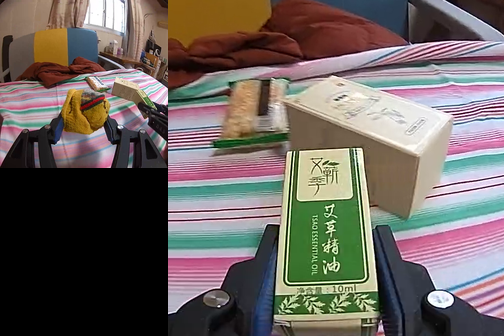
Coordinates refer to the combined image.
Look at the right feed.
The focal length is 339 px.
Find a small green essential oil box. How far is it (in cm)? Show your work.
Position in the image: (327, 233)
Edges: (278, 245), (373, 245)
Apparent span = 373 - 278 = 95 px
Real span ≈ 3.0 cm
Distance from the camera = focal length * real span / apparent span = 339 * 3.0 / 95 = 10.7 cm
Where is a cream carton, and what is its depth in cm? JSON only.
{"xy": [379, 140], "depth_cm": 18.3}
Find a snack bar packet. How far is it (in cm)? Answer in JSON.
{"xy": [255, 112], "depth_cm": 26.7}
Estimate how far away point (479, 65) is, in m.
0.382
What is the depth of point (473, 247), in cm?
17.3
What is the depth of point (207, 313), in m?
0.071
